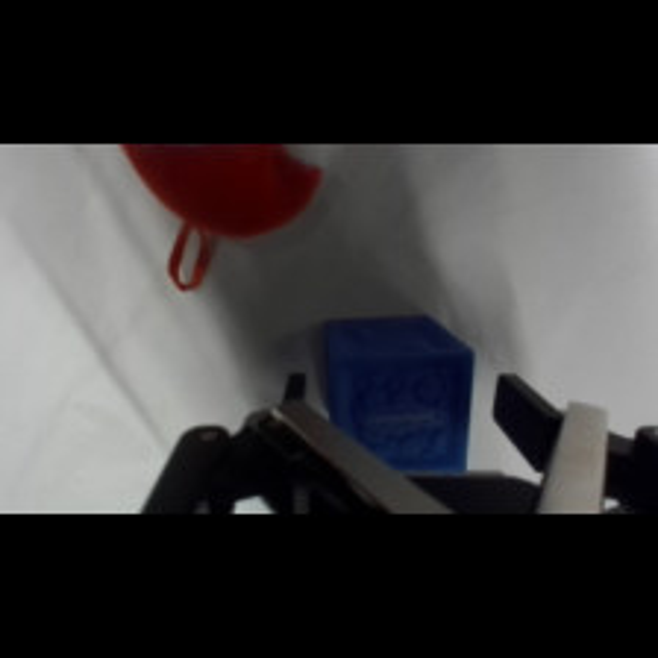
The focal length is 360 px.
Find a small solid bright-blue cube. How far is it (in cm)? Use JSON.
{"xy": [398, 386], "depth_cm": 13.6}
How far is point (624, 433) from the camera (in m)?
0.20
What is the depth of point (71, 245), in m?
0.16
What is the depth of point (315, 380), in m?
0.18
